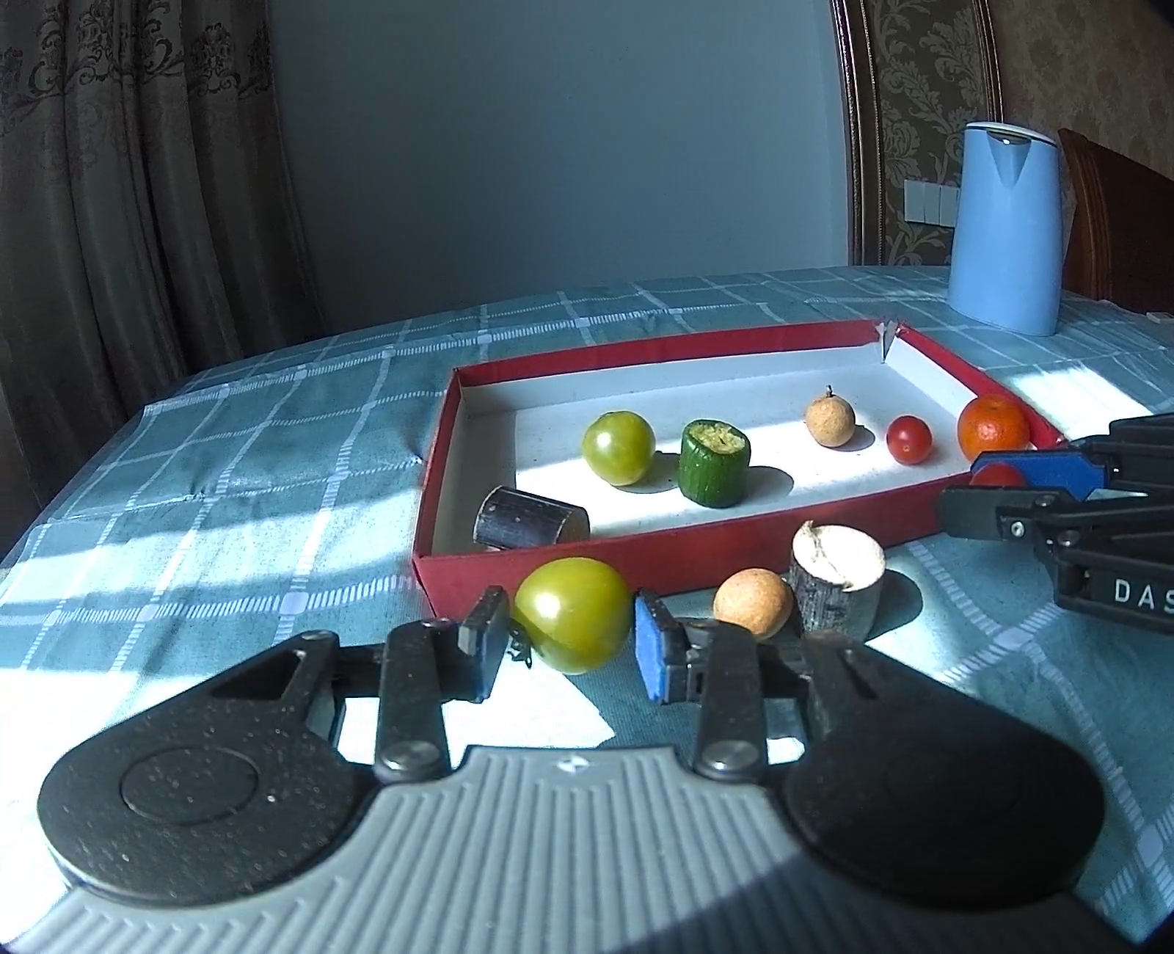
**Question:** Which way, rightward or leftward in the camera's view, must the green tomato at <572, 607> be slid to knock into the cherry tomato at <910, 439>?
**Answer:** Rightward.

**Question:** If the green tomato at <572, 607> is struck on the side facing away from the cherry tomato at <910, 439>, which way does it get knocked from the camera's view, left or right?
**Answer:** Right.

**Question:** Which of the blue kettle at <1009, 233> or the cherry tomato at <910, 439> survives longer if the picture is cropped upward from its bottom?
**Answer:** The blue kettle.

